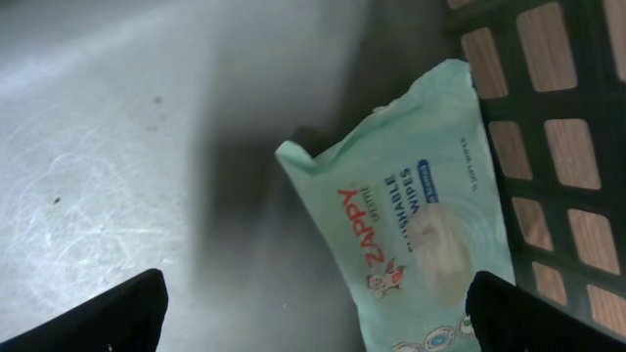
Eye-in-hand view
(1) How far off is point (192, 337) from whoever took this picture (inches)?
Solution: Estimated at 5.2 inches.
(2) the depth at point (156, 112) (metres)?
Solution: I'd estimate 0.111 metres.
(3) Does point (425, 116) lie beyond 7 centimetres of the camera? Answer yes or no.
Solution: yes
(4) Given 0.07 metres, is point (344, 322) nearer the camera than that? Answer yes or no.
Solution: no
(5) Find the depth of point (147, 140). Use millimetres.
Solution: Maybe 113 millimetres.
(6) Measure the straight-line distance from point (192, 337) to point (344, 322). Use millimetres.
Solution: Just about 67 millimetres.
